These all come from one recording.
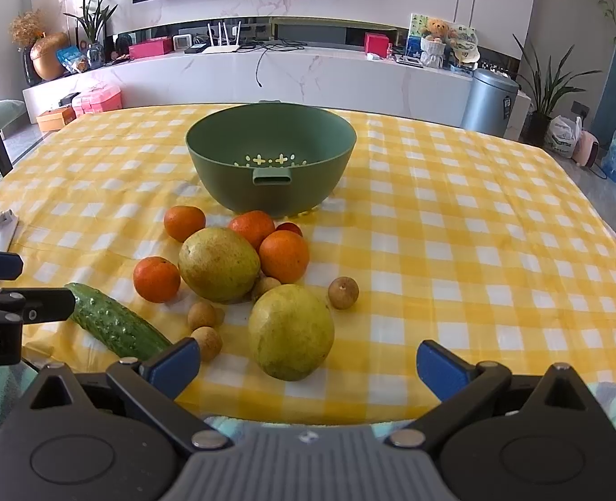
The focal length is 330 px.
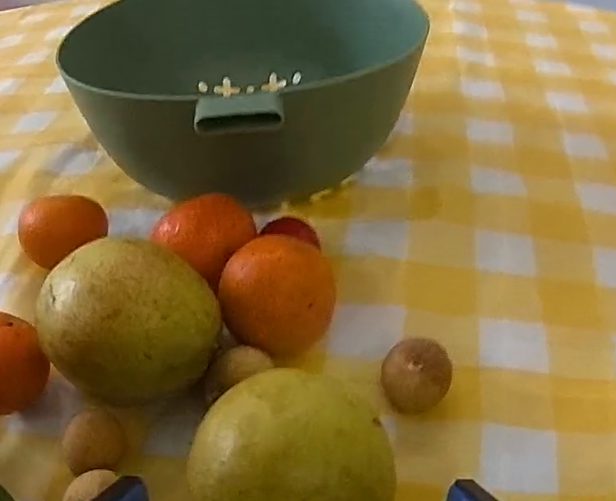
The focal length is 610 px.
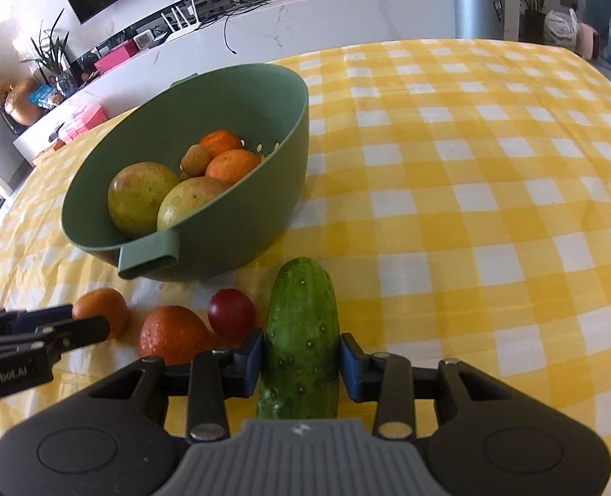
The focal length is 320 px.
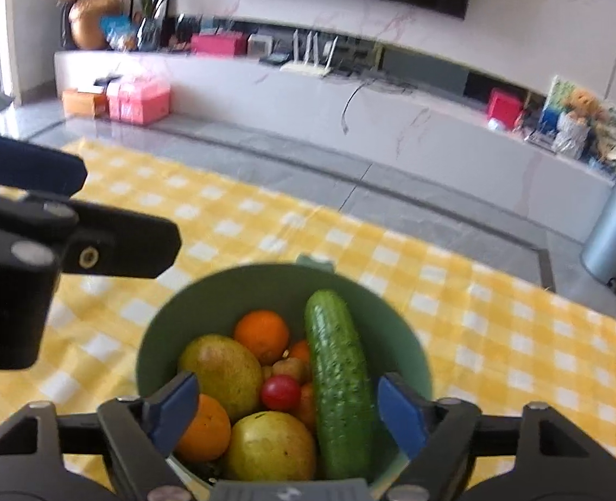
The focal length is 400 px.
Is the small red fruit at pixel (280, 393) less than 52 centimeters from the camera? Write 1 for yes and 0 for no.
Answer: 1
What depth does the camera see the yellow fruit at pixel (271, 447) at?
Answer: Roughly 22.2 centimeters.
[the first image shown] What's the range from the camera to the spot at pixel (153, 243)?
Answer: Depth: 33.9 centimeters.
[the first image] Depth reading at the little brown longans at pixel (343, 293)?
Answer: It's roughly 28.2 centimeters from the lens.
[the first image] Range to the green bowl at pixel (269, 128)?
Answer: The camera is 45.0 centimeters from the green bowl at pixel (269, 128).
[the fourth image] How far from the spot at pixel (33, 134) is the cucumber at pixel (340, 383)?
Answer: Close to 216.3 centimeters.
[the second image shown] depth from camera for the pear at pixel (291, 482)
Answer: I'd estimate 15.0 centimeters.
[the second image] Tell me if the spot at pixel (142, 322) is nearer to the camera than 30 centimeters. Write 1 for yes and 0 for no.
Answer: 1
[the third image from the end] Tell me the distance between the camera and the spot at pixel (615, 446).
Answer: I'd say 20.9 centimeters.
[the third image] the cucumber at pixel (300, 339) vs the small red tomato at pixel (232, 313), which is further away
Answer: the small red tomato
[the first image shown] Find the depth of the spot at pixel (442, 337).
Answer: 27.5 centimeters from the camera.
